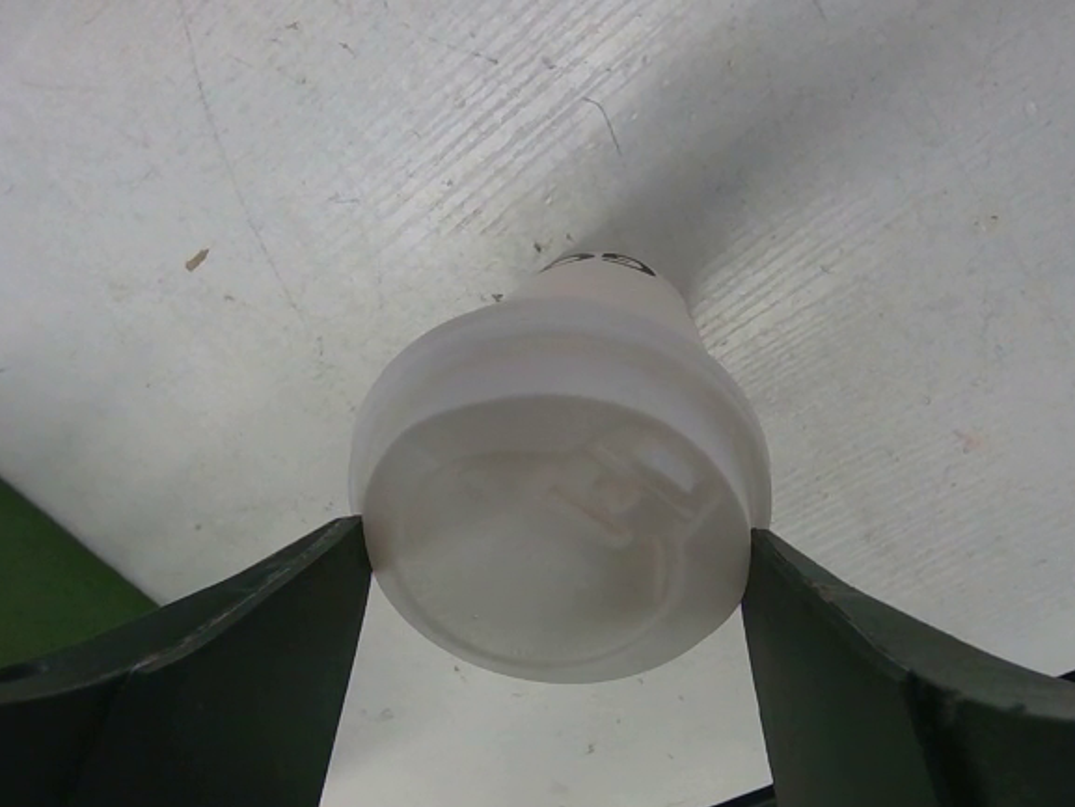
width check, the round whitish lid at (563, 489) vs 200 mm: is it wider
True or false? Answer: False.
Compute the depth of the round whitish lid at (563, 489) in camera coordinates. Answer: Roughly 132 mm.
